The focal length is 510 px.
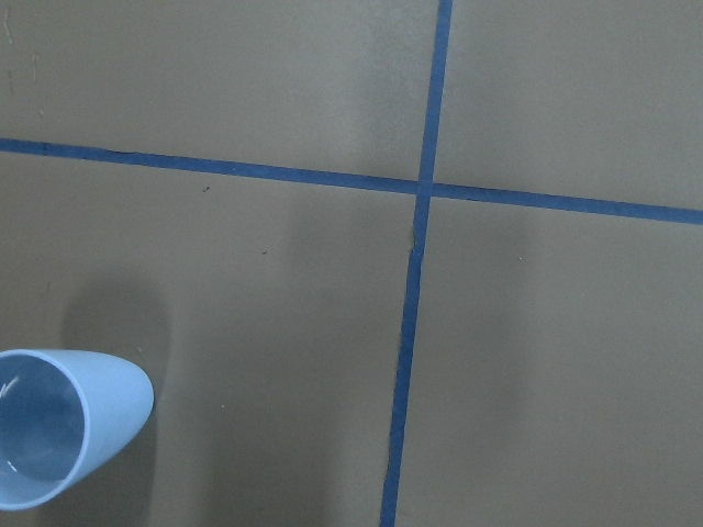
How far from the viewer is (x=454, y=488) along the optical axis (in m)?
0.34

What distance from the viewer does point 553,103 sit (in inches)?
14.60

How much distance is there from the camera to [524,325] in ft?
1.16

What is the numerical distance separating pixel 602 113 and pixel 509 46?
0.276 feet

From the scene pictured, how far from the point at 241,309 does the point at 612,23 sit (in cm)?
34.5

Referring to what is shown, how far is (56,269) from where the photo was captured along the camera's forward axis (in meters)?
0.37

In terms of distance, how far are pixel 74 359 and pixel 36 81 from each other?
0.24 meters

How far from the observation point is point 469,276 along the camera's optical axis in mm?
360

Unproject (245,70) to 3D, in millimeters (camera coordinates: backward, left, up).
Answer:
(-384, 81, 144)

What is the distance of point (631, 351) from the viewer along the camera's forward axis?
35.0cm

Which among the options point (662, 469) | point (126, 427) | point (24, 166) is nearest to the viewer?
point (126, 427)

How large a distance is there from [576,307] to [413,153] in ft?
0.52

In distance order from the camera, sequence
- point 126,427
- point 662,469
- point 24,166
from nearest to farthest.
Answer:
1. point 126,427
2. point 662,469
3. point 24,166

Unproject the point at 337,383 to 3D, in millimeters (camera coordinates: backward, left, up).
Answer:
(-356, 11, -85)

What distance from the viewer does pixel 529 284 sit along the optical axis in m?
0.36

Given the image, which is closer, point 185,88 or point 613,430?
point 613,430

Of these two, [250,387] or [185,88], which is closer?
[250,387]

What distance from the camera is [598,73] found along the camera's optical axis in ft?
1.22

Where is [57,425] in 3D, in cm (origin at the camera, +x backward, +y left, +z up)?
(-33.2, 19.3, -10.7)

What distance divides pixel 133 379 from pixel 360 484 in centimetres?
16.7

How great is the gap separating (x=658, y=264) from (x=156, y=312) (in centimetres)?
35.8

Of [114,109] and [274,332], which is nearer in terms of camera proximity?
[274,332]

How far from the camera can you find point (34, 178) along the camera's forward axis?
1.252 ft
